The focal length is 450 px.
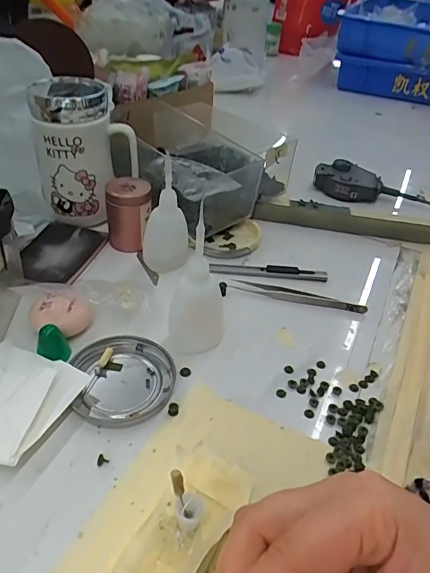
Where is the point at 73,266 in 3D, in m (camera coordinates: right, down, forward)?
(-0.137, -0.019, 0.439)

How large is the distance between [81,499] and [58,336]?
0.403 feet

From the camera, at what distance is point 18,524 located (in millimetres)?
259

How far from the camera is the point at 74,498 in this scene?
0.272m

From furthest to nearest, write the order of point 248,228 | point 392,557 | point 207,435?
point 248,228 → point 207,435 → point 392,557

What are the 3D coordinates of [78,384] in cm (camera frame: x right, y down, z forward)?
(-9.7, 6.9, 32.1)

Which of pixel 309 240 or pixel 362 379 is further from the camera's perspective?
pixel 309 240

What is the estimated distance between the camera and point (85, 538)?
0.255 meters

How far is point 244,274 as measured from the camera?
450 mm

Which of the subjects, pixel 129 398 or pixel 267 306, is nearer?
pixel 129 398

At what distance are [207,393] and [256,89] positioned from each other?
813 millimetres

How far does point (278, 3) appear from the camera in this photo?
132.3cm

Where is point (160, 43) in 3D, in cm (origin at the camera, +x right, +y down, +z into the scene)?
(-8.7, -39.2, 73.0)

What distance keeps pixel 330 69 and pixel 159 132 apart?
75.9cm

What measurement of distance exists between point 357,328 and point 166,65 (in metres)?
0.490

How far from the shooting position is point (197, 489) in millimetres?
247

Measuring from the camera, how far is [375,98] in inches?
40.91

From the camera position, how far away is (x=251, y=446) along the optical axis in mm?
307

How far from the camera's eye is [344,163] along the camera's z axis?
2.006ft

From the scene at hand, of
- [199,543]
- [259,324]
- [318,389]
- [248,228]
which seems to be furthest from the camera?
[248,228]

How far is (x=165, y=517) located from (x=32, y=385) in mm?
135

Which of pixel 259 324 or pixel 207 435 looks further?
pixel 259 324

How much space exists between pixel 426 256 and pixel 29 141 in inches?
17.60
